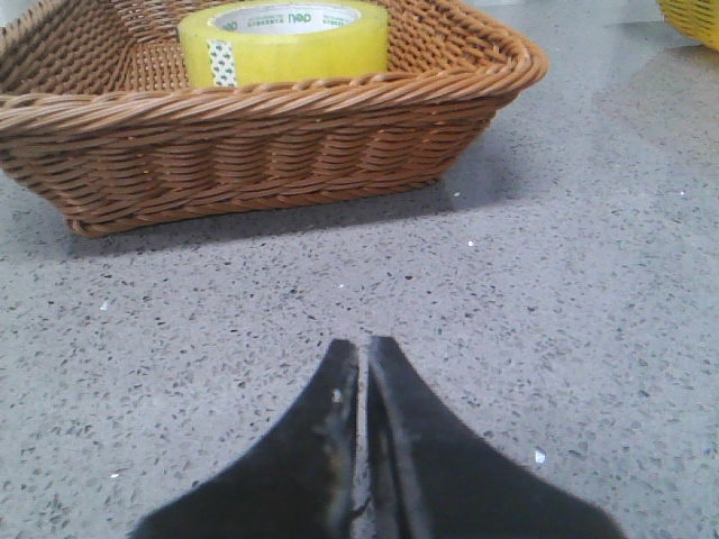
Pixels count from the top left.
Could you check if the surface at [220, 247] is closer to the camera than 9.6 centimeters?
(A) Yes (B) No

(B) No

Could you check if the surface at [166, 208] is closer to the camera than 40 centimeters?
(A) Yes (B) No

(A) Yes

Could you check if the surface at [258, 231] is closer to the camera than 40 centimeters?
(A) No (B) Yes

(B) Yes

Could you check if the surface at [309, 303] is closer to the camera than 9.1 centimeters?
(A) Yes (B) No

(B) No

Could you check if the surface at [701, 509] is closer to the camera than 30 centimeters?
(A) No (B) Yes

(B) Yes

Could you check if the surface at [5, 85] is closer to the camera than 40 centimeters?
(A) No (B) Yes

(B) Yes

